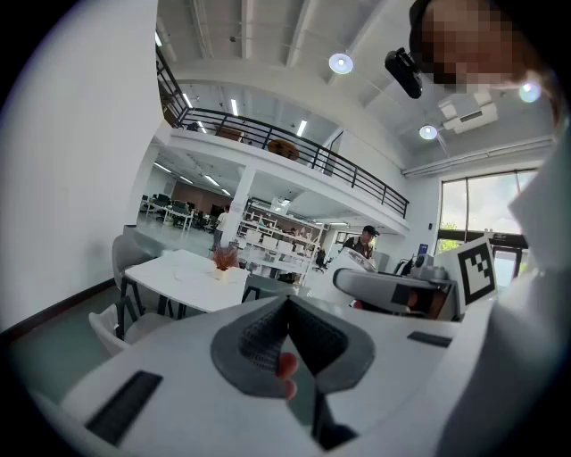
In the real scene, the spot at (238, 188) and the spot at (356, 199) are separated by two hundred ninety-nine centimetres, point to point.
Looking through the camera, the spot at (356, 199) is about three hundred thirty-seven centimetres away.
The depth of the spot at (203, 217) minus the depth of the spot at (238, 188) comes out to three hundred two centimetres.
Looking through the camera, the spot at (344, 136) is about three hundred sixty-eight centimetres away.
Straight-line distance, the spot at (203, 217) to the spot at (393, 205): seven hundred ninety-two centimetres.
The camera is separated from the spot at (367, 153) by three hundred eighty-one centimetres.
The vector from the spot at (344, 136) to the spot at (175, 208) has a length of seven hundred sixteen centimetres.
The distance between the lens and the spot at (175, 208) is four hundred ninety centimetres.
